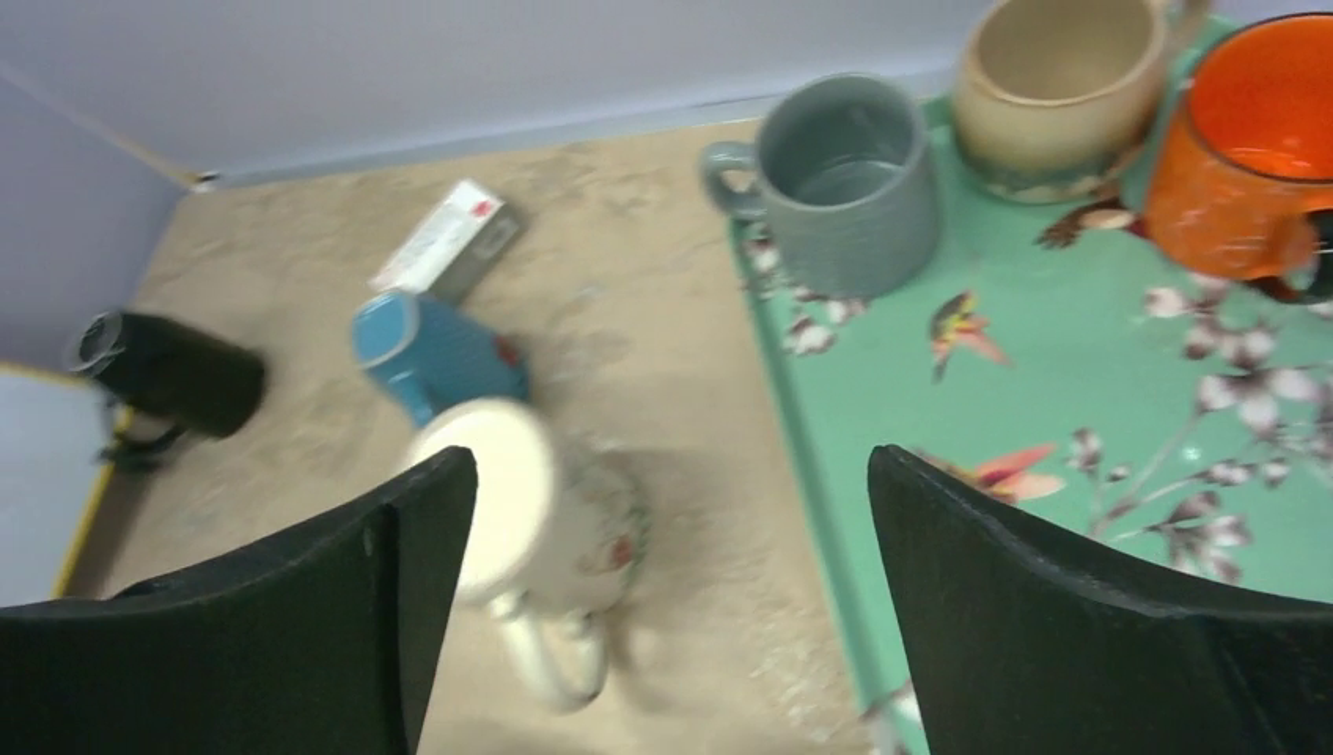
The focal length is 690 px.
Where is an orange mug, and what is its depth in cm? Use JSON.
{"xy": [1237, 211], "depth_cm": 29.4}
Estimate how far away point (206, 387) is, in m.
0.535
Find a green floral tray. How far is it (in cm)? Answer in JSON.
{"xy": [1094, 378], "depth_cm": 34.5}
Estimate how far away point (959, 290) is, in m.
0.389
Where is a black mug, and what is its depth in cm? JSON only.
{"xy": [183, 376], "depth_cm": 52.1}
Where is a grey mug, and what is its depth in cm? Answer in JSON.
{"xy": [863, 213], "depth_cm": 34.0}
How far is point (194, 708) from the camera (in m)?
0.063
